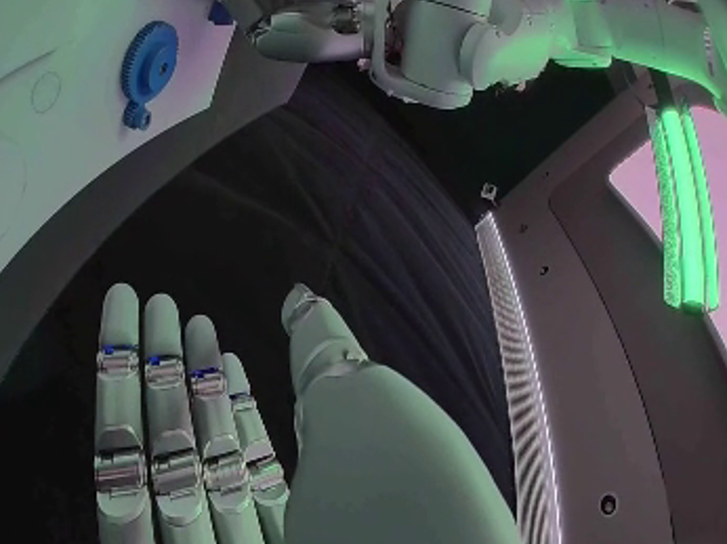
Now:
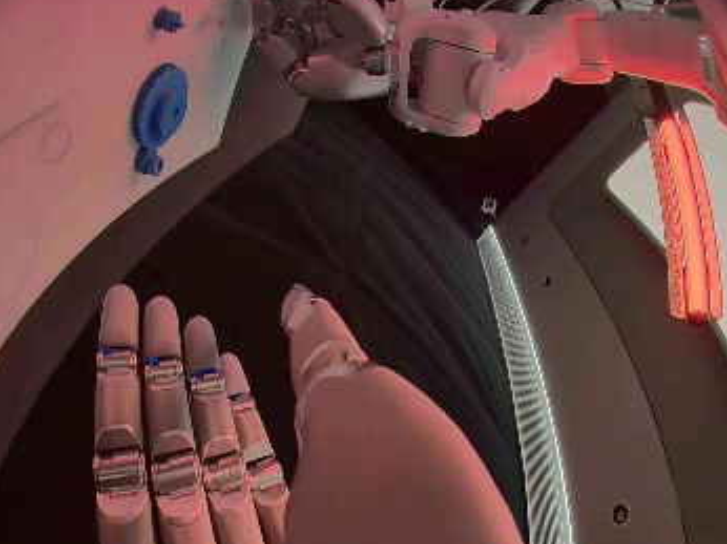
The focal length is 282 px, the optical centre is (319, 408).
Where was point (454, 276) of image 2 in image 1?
[451, 259]
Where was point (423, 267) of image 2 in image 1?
[419, 248]
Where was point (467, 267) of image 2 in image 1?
[465, 253]
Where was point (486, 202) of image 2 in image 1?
[486, 188]
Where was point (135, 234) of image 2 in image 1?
[122, 190]
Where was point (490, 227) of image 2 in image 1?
[489, 213]
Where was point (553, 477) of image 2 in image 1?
[543, 466]
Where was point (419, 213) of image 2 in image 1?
[417, 194]
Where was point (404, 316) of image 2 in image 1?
[398, 294]
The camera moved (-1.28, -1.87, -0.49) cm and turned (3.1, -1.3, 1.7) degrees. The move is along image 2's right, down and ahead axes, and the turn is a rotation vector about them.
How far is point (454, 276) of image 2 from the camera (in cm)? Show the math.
In image 1: (451, 259)
Lens distortion: too large to triangulate
Depth ≈ 155.6 cm
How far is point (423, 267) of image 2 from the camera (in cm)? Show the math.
In image 1: (419, 248)
Lens distortion: too large to triangulate
Depth ≈ 134.4 cm
